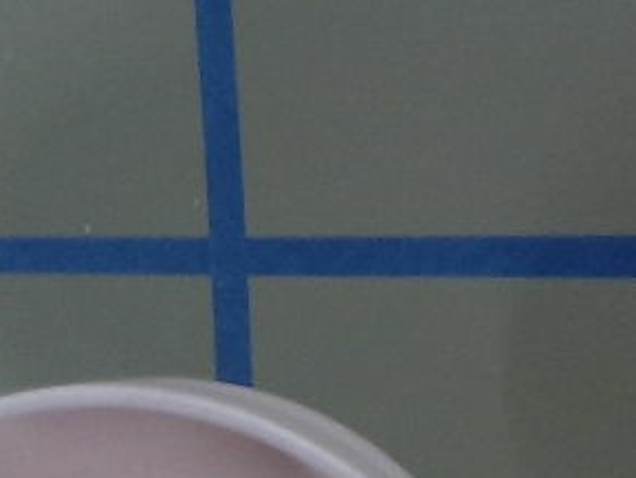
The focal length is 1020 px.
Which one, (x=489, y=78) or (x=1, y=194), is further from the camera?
(x=1, y=194)

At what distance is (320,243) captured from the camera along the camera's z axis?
264 mm

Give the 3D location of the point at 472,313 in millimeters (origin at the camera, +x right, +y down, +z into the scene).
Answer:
(38, 19, 251)

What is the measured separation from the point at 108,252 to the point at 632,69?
5.83 inches

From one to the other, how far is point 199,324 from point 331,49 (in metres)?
0.082

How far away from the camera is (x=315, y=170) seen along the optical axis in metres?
0.263

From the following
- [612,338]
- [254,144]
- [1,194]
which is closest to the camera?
[612,338]

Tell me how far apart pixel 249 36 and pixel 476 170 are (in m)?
0.069

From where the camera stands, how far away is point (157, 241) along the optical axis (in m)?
0.281

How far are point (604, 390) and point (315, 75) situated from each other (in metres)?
0.107

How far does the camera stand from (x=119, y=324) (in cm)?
28.7

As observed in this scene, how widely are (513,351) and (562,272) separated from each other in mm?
23

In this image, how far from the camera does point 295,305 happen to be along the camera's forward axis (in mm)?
268

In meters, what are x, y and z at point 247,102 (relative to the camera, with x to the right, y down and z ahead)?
(-0.018, -0.036, 0.268)

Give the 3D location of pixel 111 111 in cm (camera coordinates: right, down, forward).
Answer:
(-5.5, -3.5, 28.2)

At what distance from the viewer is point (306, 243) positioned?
0.266 metres

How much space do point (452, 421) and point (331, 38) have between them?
0.334 ft

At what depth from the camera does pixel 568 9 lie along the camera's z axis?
0.236 m

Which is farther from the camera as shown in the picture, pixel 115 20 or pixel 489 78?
pixel 115 20

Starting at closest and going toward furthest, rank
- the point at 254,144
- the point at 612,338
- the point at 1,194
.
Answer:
the point at 612,338
the point at 254,144
the point at 1,194

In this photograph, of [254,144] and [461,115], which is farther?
[254,144]

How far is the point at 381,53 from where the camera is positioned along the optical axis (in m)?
0.254

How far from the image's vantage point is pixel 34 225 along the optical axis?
29.4 cm
